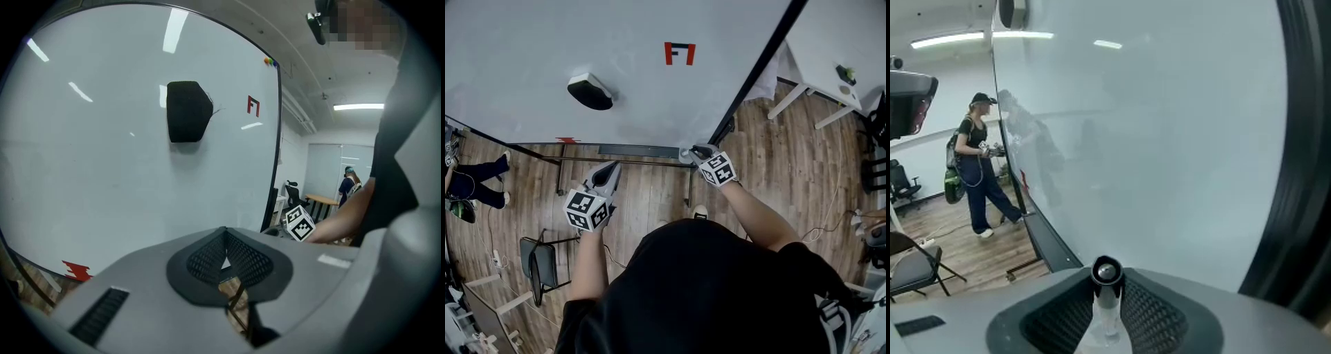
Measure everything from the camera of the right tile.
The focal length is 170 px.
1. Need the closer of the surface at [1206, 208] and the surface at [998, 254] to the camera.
The surface at [1206, 208].
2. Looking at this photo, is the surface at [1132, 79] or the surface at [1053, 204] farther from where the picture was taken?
The surface at [1053, 204].
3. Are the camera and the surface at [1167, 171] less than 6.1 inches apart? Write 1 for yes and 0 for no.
1
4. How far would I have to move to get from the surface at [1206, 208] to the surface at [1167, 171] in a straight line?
Approx. 1.1 inches.
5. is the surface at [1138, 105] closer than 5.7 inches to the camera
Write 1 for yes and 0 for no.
1
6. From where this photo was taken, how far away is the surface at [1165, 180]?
Approx. 3.7 inches.
